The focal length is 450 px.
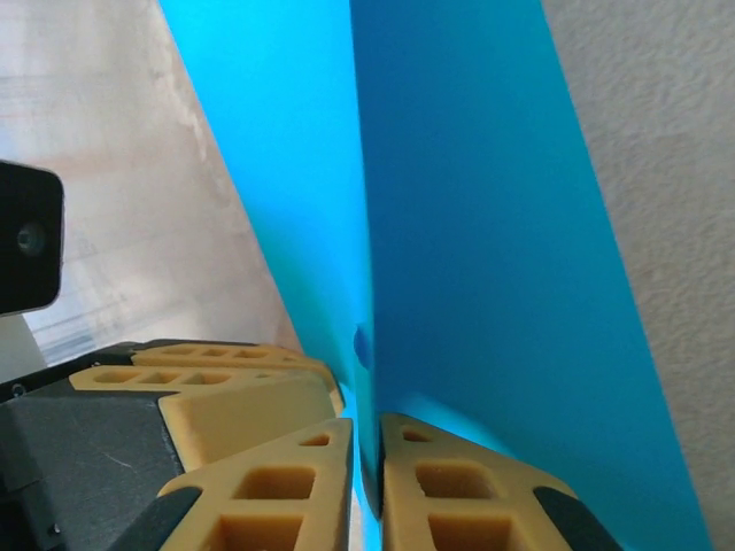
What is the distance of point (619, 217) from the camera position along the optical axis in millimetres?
60

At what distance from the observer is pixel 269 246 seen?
0.444 ft

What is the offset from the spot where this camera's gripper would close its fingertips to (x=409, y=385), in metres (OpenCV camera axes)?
(0.010, -0.008, 0.010)

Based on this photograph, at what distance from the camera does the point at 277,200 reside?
124 mm

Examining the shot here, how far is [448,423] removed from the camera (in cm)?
9.9

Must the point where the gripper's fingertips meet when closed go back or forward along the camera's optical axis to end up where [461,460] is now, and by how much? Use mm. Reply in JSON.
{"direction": "back", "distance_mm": 22}

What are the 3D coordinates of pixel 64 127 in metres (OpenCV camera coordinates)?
(-0.193, -0.093, 0.289)

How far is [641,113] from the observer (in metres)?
0.055

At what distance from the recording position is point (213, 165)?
0.146m

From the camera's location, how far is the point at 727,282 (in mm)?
54

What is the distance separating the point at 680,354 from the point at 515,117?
1.56 inches

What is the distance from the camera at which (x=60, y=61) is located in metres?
0.242

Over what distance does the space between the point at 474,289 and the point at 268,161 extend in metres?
0.068

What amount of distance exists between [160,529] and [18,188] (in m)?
0.117

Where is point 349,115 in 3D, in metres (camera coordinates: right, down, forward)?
(-0.003, -0.032, 0.092)

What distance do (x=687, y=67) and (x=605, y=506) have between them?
0.068 meters

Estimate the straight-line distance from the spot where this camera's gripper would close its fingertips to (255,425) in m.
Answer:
0.028

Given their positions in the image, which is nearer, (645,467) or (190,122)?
(645,467)

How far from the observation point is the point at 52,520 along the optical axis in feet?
0.331

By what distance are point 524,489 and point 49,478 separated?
10.0 cm

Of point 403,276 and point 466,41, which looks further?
point 403,276

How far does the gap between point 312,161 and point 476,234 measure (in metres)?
0.047

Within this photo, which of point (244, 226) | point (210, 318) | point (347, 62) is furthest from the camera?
point (210, 318)

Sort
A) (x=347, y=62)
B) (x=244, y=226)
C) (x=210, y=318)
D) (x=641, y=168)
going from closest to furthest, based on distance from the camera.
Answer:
(x=641, y=168), (x=347, y=62), (x=244, y=226), (x=210, y=318)

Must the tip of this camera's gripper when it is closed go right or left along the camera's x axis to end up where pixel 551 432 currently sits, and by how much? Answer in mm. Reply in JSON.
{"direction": "right", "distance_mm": 32}

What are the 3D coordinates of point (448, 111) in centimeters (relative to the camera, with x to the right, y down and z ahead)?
(1.4, -2.6, 7.3)

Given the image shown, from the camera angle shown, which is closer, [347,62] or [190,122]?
[347,62]
